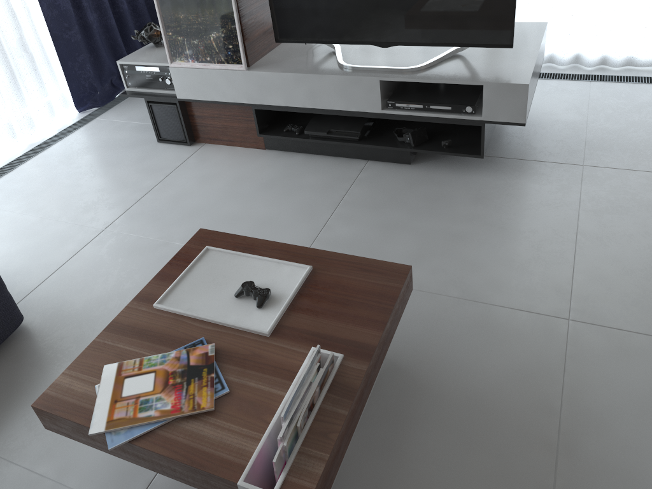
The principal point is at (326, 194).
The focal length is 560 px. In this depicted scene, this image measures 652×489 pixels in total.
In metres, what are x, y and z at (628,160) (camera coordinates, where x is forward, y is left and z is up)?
(2.75, -1.48, 0.17)

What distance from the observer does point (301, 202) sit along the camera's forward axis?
2763mm

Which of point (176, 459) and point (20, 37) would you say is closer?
point (176, 459)

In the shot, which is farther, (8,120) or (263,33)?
(8,120)

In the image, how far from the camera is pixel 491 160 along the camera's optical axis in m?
2.89

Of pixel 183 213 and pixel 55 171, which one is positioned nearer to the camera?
pixel 183 213

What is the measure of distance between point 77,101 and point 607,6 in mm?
3654

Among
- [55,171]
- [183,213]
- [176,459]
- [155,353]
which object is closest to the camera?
[176,459]

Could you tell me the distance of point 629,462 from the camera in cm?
151

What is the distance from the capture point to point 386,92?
280 centimetres

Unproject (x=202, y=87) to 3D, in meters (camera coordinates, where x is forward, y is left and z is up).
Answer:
(3.14, 0.69, 0.60)

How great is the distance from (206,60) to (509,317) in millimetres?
2032

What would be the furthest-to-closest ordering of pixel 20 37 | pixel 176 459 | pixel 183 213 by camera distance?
pixel 20 37
pixel 183 213
pixel 176 459

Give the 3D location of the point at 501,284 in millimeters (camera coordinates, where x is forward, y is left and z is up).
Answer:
(2133, -665, -341)

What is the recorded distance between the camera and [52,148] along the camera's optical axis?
3.64 meters

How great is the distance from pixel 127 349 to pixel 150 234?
44.8 inches

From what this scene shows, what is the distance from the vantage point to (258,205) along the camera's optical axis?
279cm

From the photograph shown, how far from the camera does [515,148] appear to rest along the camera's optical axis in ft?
9.75

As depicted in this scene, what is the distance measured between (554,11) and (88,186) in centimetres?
308

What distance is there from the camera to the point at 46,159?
350 cm

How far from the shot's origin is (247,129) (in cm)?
325

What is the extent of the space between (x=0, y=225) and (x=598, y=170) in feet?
9.88

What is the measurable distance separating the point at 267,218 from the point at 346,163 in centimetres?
60
